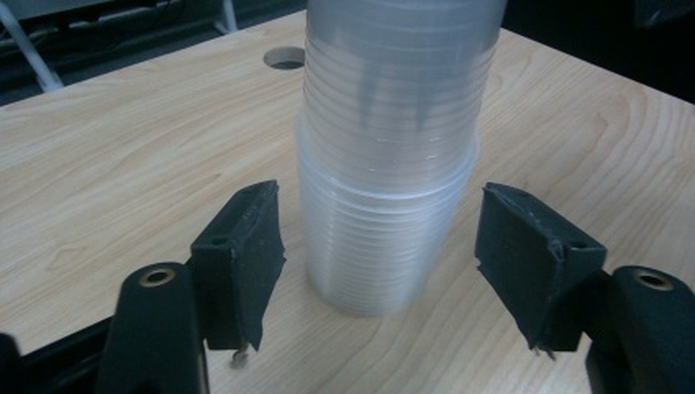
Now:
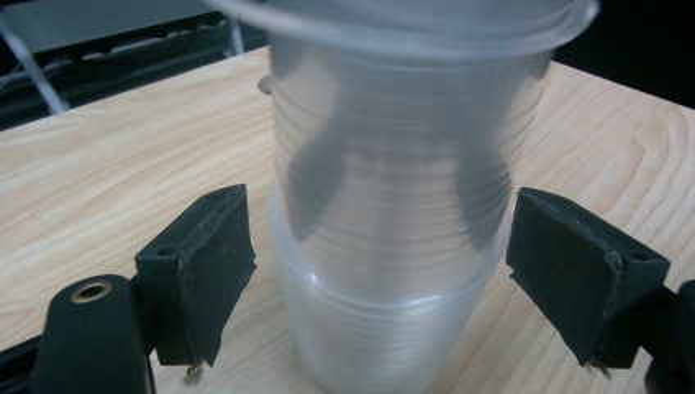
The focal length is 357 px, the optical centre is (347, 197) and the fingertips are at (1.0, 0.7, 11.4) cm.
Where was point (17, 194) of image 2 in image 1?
[53, 155]
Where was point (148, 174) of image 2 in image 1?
[171, 138]
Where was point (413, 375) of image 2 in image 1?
[405, 285]
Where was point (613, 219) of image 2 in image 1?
[572, 181]
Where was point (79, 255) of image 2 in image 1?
[119, 205]
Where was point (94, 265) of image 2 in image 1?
[133, 213]
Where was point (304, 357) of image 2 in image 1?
[316, 280]
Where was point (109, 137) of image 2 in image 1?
[129, 104]
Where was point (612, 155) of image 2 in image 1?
[579, 127]
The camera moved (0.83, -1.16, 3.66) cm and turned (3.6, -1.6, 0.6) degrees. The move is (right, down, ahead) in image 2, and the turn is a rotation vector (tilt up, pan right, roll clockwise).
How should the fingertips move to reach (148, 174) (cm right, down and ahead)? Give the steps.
Same point in image 1: (171, 138)
Lens distortion: small
Corrected for the turn = (171, 138) rotated by (-3.6, 1.6, -0.6) degrees = (184, 163)
Parallax in x = 184 − 148 = 36 px
Pixels from centre = 184 − 347 = -163 px
Depth = (focal length × move right − pixels from centre × move ahead) ÷ parallax = (357 × 0.83 − (-163) × 3.66) ÷ 36 = (296.31 − (-596.58)) ÷ 36 = 892.89 ÷ 36 = 24.8 cm
Right of the camera ≈ -14.0 cm
Down from the camera ≈ -1.6 cm
Offset = (right, down, depth) − fingertips = (-14.0, -1.6, 24.8) − (1.0, 0.7, 11.4) = (-15.0, -2.3, 13.4) cm
Between the fingers? no
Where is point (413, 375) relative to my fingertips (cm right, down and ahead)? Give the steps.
Same point in image 1: (405, 285)
Lens distortion: small
Corrected for the turn = (405, 285) rotated by (-3.6, 1.6, -0.6) degrees = (417, 309)
Parallax in y = 309 − 375 = -66 px
Pixels from centre = 309 − 197 = 112 px
Depth = (focal length × move down − pixels from centre × move ahead) ÷ parallax = (357 × (-1.16) − 112 × 3.66) ÷ (-66) = (-414.12 − 409.92) ÷ (-66) = -824.04 ÷ (-66) = 12.5 cm
Right of the camera = (x − centre x) × depth ÷ focal length = (413 − 347) × 12.5 ÷ 357 = 2.3 cm
Down from the camera = (y − centre y) × depth ÷ focal length = (375 − 197) × 12.5 ÷ 357 = 6.2 cm
Offset = (right, down, depth) − fingertips = (2.3, 6.2, 12.5) − (1.0, 0.7, 11.4) = (1.3, 5.5, 1.1) cm
Between the fingers? no
